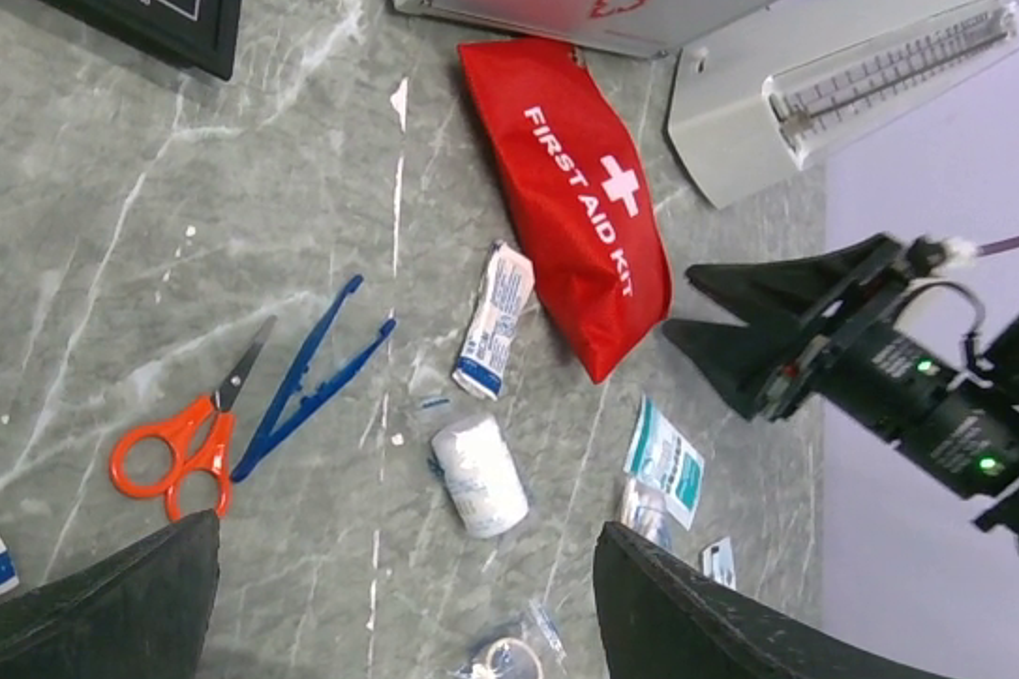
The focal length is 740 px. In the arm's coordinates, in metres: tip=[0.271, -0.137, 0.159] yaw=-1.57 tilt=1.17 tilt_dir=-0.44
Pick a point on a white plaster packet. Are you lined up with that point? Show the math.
White plaster packet: pixel (507, 282)
Spot straight below the gripper: (112, 522)
Offset right in the image: about 0.193 m
Offset up in the image: about 0.129 m
Image right, in the arm's axes = (cos(yaw), sin(yaw)) = (cos(-1.57), sin(-1.57)) = (0.001, -1.000)
Image up, in the arm's axes = (-sin(yaw), cos(yaw)) = (1.000, 0.001)
Move = offset right * image right + offset up * image up = 0.193 * (0.001, -1.000) + 0.129 * (1.000, 0.001) = (0.129, -0.193) m
Target = tip + move = (0.271, -0.137) + (0.129, -0.193) = (0.400, -0.330) m
Distance to move = sqrt(0.129^2 + (-0.193)^2) = 0.232 m
Lined up (within 0.02 m)? 0.232 >= 0.02, so no
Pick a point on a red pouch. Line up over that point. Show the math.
Red pouch: pixel (575, 186)
Spot straight below the gripper: (112, 522)
Offset right in the image: about 0.210 m
Offset up in the image: about 0.178 m
Image right, in the arm's axes = (cos(yaw), sin(yaw)) = (cos(-1.57), sin(-1.57)) = (0.001, -1.000)
Image up, in the arm's axes = (-sin(yaw), cos(yaw)) = (1.000, 0.001)
Move = offset right * image right + offset up * image up = 0.210 * (0.001, -1.000) + 0.178 * (1.000, 0.001) = (0.178, -0.210) m
Target = tip + move = (0.271, -0.137) + (0.178, -0.210) = (0.449, -0.347) m
Distance to move = sqrt(0.178^2 + (-0.210)^2) = 0.275 m
Lined up before moving (within 0.02 m)? 0.275 >= 0.02, so no
